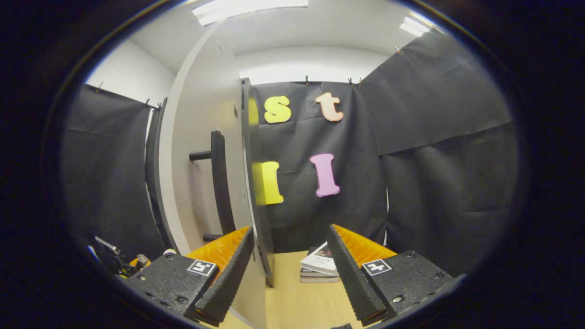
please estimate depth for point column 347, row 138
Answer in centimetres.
approx. 90.1 centimetres
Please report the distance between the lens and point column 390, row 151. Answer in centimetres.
approx. 79.1 centimetres
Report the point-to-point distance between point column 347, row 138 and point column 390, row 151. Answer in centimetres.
approx. 29.3 centimetres
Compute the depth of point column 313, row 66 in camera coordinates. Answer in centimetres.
approx. 105.5 centimetres
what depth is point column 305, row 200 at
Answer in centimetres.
approx. 86.4 centimetres
